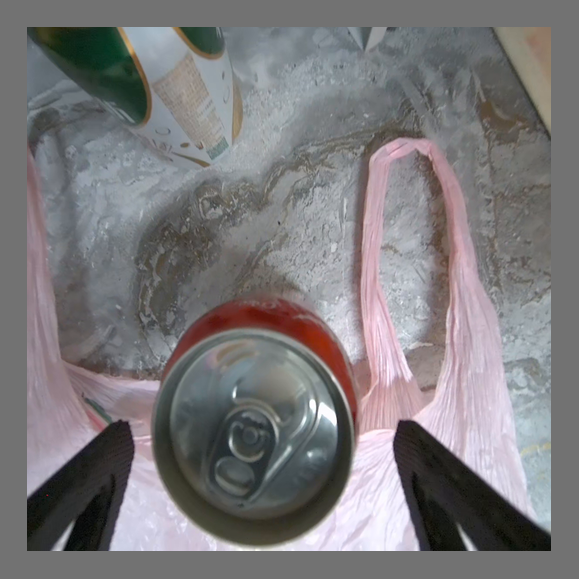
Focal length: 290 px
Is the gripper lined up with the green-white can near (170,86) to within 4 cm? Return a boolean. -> false
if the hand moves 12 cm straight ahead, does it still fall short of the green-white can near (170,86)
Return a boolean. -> false
